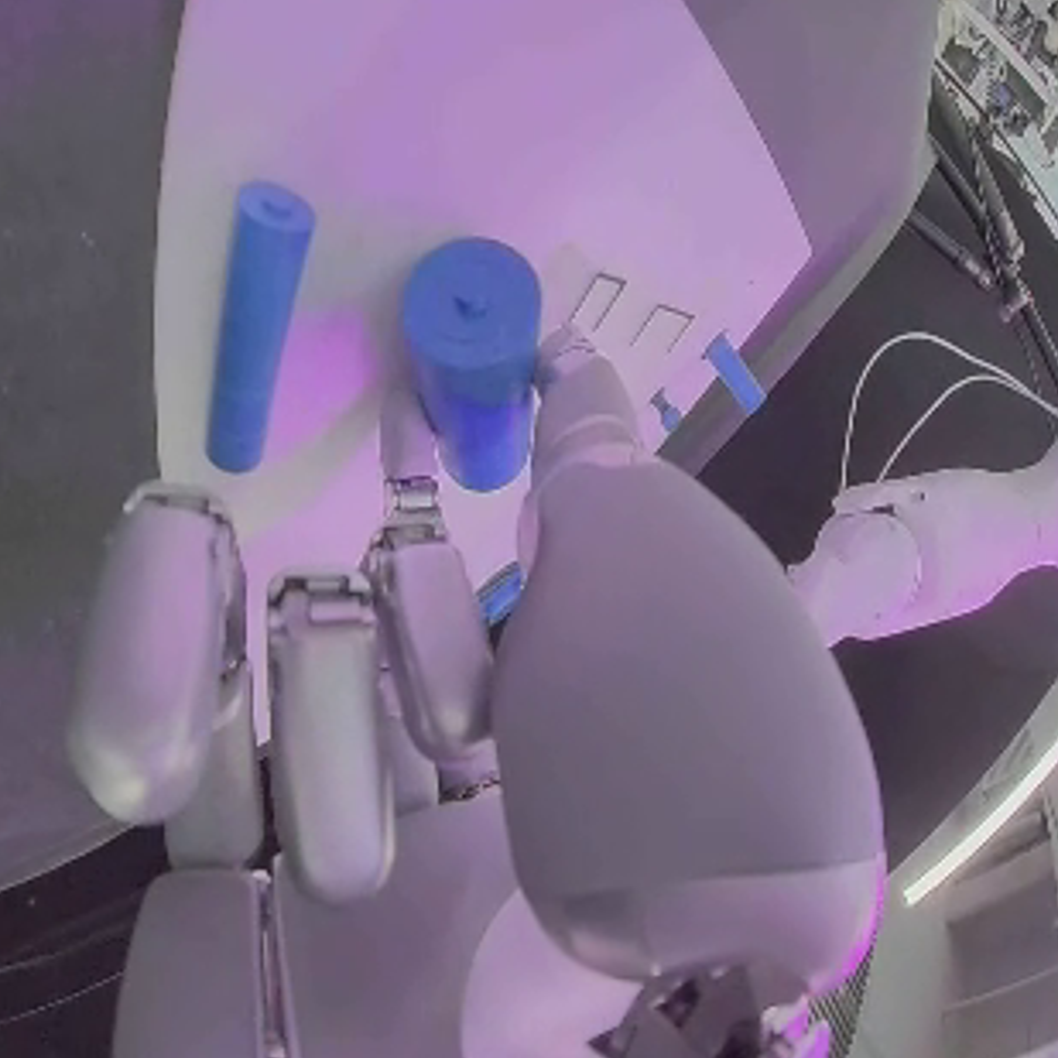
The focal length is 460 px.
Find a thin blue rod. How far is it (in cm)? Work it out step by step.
Location: (251, 316)
Edge pixels: (235, 472), (278, 188)
Size in pixels = sqrt((278 - 235)**2 + (472 - 188)**2) = 287 px
Physical size ~ 4.8 cm
Depth = focal length * physical size / size in pixels = 460 * 4.8 / 287 = 7.7 cm
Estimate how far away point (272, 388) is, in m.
0.084
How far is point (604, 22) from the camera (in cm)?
8.3
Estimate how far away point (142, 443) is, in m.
0.090
